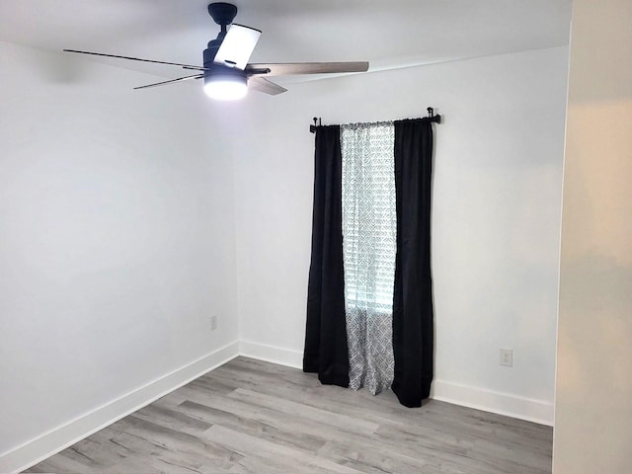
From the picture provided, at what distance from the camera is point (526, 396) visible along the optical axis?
10.3 feet

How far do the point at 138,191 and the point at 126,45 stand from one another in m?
1.03

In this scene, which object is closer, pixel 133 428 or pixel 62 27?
pixel 62 27

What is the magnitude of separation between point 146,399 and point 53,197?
5.31 ft

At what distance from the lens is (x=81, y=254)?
116 inches

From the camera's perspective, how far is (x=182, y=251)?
3.71 metres

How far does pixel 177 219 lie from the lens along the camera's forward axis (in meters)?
3.65

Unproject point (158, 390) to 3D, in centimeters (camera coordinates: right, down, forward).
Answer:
(-121, 118, 354)

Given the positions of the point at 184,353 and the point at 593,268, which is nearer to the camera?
the point at 593,268

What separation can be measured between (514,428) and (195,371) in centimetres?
247

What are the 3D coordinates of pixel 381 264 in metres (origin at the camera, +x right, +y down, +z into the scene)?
(0.50, 0.21, 3.54)

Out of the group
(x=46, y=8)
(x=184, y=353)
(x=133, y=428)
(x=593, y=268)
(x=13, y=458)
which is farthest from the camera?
(x=184, y=353)

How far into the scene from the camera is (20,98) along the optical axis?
260cm

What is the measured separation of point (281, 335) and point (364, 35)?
2.63m

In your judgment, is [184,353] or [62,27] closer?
[62,27]

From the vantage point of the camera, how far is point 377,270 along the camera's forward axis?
355 cm

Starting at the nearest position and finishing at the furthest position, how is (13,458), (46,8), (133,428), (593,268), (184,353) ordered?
(593,268) < (46,8) < (13,458) < (133,428) < (184,353)

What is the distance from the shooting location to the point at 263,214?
13.4ft

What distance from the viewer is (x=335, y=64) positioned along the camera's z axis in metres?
2.12

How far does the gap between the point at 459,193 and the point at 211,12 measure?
6.56ft

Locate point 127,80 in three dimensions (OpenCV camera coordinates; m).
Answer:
(-1.30, -1.08, 3.19)

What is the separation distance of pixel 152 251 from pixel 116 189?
55 cm

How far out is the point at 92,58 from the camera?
2.91 m
